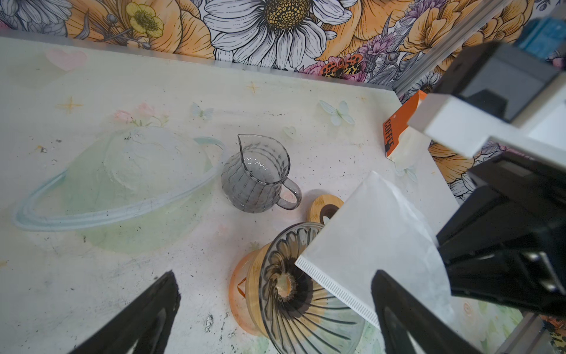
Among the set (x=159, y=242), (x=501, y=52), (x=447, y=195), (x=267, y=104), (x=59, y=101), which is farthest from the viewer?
(x=447, y=195)

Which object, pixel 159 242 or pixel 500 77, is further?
pixel 159 242

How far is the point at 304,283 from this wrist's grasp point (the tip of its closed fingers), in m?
0.16

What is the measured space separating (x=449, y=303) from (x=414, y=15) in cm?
68.1

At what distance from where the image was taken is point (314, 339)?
0.19 meters

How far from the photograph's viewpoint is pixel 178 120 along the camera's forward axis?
0.37m

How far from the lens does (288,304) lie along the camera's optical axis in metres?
0.23

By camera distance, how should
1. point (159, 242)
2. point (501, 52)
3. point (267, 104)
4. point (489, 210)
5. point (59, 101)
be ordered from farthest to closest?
1. point (267, 104)
2. point (59, 101)
3. point (159, 242)
4. point (489, 210)
5. point (501, 52)

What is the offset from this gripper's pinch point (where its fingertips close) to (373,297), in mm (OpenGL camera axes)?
(48, -7, -3)

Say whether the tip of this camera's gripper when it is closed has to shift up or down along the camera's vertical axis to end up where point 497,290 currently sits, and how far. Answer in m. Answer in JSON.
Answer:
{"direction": "down", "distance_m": 0.019}

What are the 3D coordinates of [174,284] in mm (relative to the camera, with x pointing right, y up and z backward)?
(-46, -49, -90)

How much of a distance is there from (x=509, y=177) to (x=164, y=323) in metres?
0.21

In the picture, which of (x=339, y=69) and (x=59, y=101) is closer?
(x=59, y=101)

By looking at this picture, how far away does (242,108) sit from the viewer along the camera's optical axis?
0.44 m

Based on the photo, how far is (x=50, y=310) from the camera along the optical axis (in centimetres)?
22.0

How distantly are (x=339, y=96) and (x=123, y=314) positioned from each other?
643 millimetres

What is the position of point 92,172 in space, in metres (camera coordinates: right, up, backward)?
(-0.266, -0.003, -0.288)

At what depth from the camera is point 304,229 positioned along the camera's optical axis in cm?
20.2

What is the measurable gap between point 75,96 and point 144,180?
176 millimetres

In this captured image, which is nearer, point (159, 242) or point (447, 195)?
point (159, 242)

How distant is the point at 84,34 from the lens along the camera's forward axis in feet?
1.26

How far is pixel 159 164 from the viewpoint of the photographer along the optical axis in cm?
32.7

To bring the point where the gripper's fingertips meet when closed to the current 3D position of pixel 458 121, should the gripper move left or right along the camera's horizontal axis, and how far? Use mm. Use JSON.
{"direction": "right", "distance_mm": 91}

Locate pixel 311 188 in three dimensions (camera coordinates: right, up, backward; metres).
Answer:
(0.075, -0.036, -0.422)

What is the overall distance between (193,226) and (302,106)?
0.37 m

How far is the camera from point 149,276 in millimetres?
263

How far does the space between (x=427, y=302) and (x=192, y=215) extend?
0.971 ft
